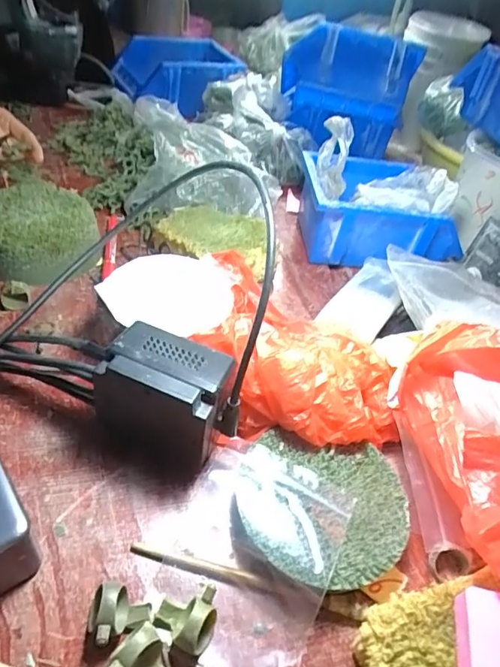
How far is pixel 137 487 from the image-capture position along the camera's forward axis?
0.311 m

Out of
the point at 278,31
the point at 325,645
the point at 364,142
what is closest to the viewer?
the point at 325,645

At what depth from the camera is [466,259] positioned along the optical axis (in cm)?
50.8

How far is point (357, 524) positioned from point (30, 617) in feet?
0.622

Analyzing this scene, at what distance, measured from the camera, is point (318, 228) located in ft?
1.662

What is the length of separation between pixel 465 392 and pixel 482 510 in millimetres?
124

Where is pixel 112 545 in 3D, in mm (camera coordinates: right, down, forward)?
(-81, 126, 282)

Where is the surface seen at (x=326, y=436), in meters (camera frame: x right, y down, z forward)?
(0.052, 0.070, 0.323)

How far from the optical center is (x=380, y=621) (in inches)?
9.58

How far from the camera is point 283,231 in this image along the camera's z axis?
1.887 ft

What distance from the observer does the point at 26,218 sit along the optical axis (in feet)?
1.382

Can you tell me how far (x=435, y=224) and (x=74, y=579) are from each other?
44.7cm

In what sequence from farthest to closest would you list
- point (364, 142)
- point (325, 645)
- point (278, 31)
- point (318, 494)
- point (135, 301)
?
point (278, 31), point (364, 142), point (135, 301), point (318, 494), point (325, 645)

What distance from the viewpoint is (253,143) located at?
0.634 m

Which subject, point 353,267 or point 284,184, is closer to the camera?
point 353,267

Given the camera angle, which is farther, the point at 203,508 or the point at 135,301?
the point at 135,301

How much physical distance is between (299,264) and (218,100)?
304 mm

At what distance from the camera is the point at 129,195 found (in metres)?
0.516

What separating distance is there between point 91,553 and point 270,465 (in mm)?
119

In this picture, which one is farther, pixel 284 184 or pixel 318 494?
pixel 284 184

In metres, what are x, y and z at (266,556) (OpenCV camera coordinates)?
(0.009, 0.127, 0.270)

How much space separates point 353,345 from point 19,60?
563 millimetres

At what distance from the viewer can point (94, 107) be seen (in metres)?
0.678
